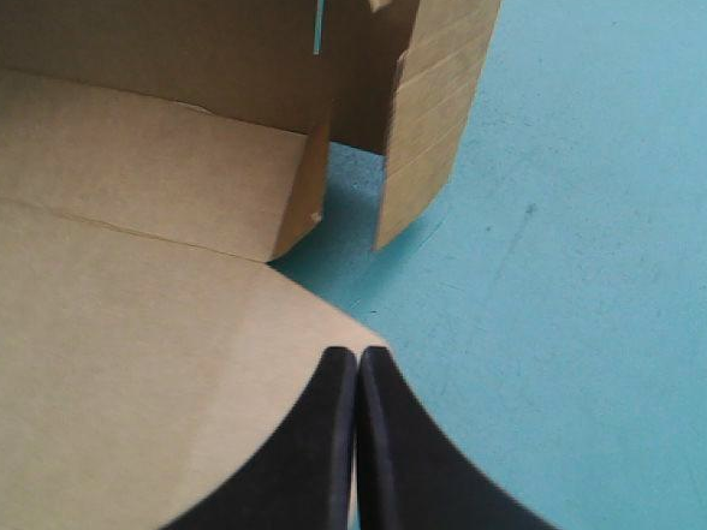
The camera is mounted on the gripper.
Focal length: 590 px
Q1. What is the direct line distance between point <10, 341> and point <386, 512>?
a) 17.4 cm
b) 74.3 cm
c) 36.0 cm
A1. c

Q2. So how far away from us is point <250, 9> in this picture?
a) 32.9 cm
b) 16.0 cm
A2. a

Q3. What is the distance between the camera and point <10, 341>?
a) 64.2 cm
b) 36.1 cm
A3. b

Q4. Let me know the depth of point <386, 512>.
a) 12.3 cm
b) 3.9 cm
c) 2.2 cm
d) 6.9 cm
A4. d

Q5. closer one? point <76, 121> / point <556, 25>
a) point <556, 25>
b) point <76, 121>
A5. b

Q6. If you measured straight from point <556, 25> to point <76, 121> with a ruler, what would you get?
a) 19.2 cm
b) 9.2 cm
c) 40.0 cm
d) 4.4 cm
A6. c

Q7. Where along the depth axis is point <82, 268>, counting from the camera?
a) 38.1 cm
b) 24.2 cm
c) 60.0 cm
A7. a

